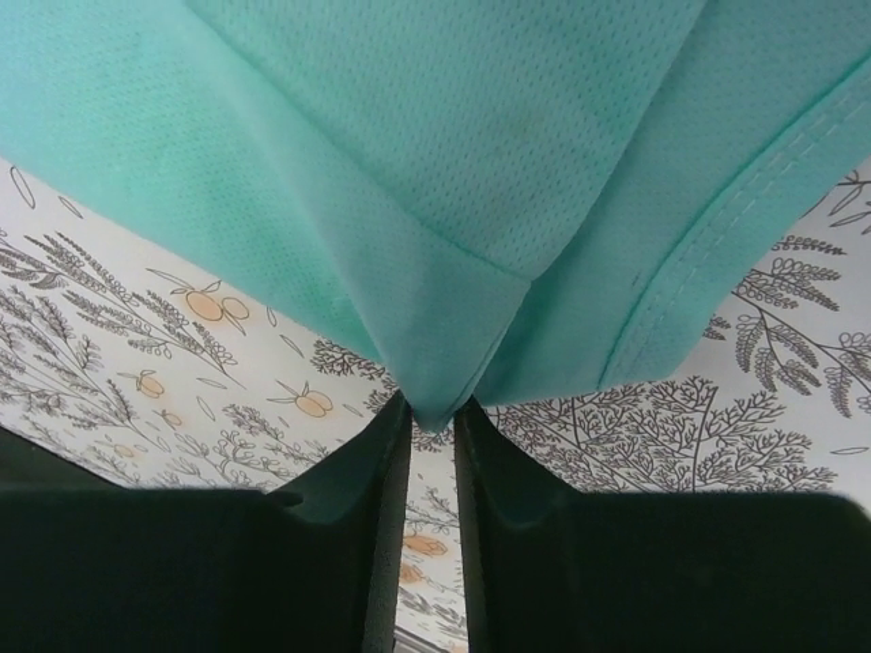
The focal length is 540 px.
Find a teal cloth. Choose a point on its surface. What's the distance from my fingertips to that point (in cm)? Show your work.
Where the fingertips would meet: pixel (431, 401), depth ≈ 14.9 cm
Teal cloth: pixel (512, 197), depth ≈ 9.5 cm
Forward = object depth - fingertip depth = 9.5 - 14.9 = -5.4 cm
Right of the fingertips ≈ 1.5 cm
Down from the fingertips ≈ -4.3 cm
Distance = √(forward² + right² + down²) = √((-5.4)² + 1.5² + (-4.3)²) = 7.1 cm
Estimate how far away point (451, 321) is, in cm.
11.4
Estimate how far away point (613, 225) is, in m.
0.10
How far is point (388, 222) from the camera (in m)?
0.10
